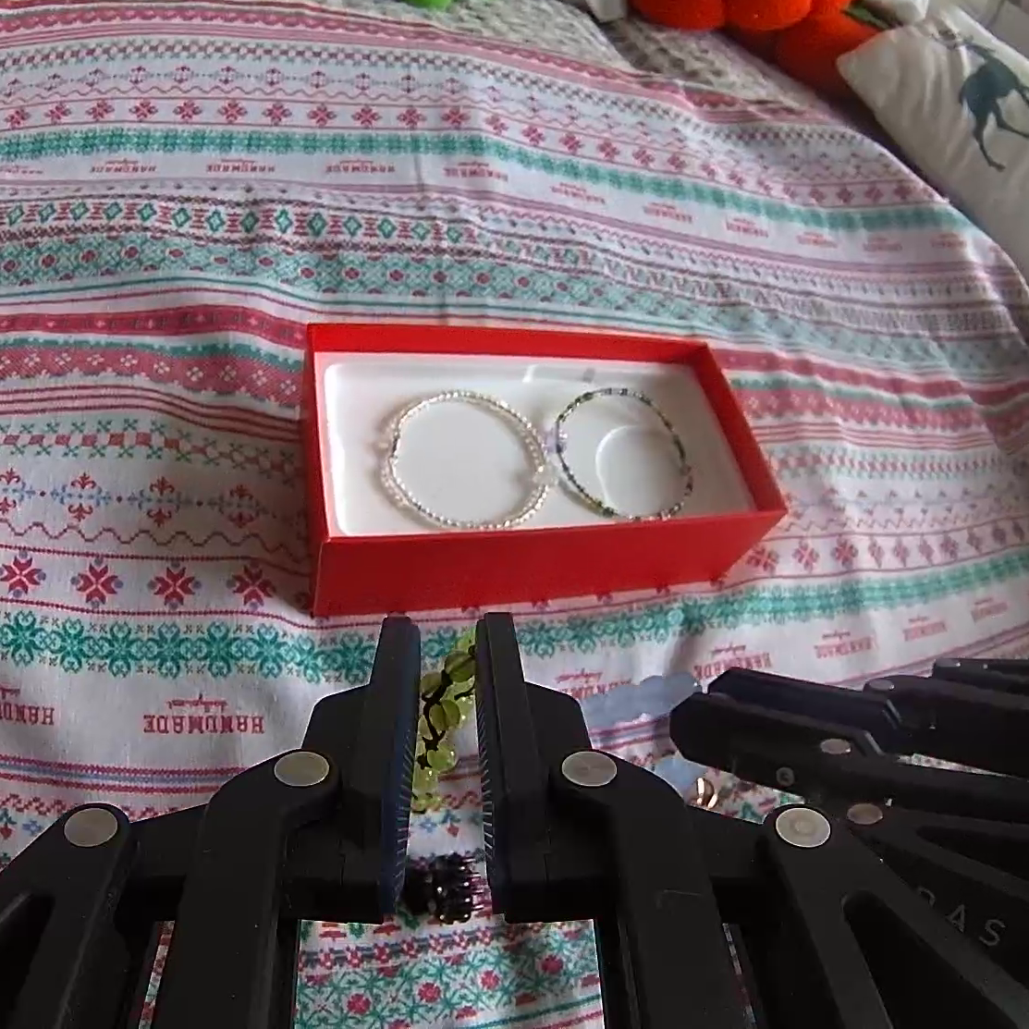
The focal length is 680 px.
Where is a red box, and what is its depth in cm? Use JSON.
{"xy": [426, 571], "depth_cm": 22.5}
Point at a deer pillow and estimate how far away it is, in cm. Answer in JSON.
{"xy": [997, 133], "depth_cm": 56.0}
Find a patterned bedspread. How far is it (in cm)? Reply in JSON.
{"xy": [30, 242], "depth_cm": 28.0}
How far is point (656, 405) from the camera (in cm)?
29.2
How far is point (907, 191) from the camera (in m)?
0.465
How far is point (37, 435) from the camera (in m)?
0.234
